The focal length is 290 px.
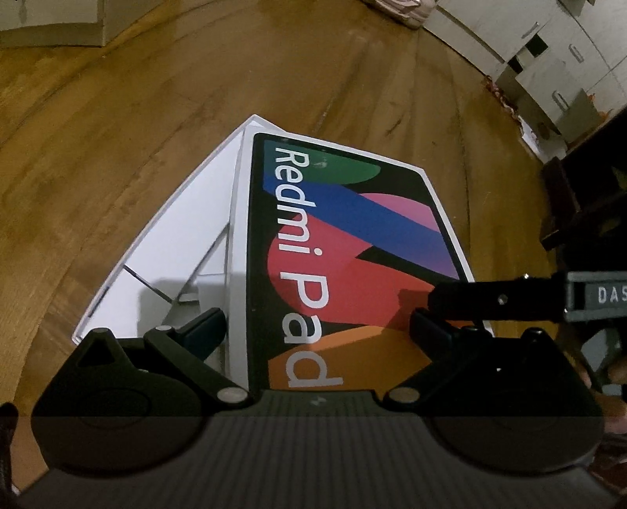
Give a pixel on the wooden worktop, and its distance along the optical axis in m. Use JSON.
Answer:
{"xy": [118, 118], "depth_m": 0.237}

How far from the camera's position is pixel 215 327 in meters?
0.13

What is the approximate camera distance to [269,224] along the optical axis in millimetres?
178

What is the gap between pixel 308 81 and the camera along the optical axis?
0.38m

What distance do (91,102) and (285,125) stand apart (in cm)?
24.6

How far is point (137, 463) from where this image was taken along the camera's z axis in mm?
36

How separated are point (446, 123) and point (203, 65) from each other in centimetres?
46.0

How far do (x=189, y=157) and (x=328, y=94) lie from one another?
0.782 ft

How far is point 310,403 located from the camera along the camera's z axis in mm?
64

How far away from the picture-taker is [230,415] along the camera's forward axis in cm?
5.9

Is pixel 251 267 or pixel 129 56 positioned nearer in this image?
pixel 251 267

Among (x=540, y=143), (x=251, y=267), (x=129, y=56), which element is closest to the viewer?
(x=251, y=267)

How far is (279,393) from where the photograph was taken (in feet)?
0.22

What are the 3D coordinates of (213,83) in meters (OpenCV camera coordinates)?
(-0.132, -0.214, 0.307)

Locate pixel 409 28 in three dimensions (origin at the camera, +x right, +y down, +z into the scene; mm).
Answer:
(331, -808, 782)

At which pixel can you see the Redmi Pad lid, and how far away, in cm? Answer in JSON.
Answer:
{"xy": [353, 251], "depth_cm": 19.0}

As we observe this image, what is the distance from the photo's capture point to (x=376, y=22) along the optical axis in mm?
664

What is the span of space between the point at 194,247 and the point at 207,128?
15.1 cm

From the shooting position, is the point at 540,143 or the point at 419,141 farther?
the point at 540,143
